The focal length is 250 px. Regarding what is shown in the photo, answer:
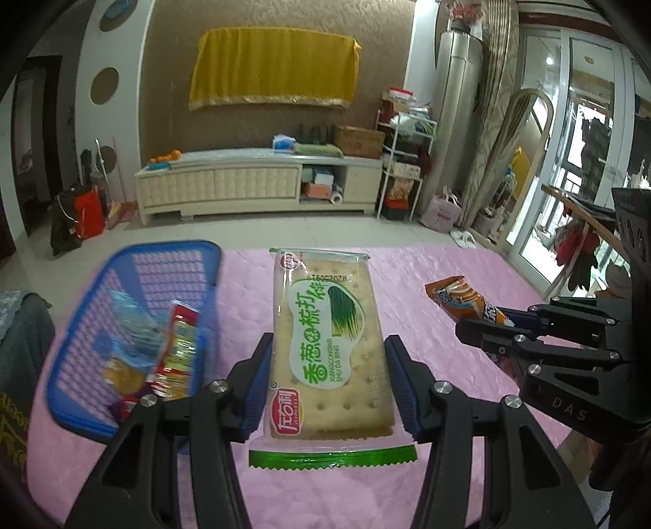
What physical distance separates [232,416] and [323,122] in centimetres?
193.3

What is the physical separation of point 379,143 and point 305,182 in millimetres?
595

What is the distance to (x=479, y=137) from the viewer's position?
149.2 centimetres

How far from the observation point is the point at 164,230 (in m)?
1.31

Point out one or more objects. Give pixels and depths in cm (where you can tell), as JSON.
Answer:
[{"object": "green label", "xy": [330, 346], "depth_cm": 12.0}, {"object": "pink quilted worktop", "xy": [380, 497]}, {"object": "blue plastic mesh basket", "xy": [134, 326]}]

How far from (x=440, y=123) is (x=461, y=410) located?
1.98 m

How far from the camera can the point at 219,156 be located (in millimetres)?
1324

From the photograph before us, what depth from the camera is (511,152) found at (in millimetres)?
1595

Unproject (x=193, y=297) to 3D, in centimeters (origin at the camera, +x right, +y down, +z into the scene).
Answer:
(-20.2, 3.4, 32.7)

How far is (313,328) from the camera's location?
12.5 centimetres

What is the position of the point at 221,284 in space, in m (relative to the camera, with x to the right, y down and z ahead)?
(-0.197, 0.020, 0.423)

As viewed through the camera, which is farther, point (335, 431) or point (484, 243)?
point (484, 243)

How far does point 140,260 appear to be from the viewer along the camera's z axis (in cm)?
27.5

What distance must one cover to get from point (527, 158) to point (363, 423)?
12.147 feet

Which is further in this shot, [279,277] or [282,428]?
[279,277]

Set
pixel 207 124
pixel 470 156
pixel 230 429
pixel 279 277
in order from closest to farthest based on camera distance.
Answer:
pixel 230 429 < pixel 279 277 < pixel 207 124 < pixel 470 156

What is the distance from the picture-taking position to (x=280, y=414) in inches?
3.64

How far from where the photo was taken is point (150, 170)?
46.78 inches
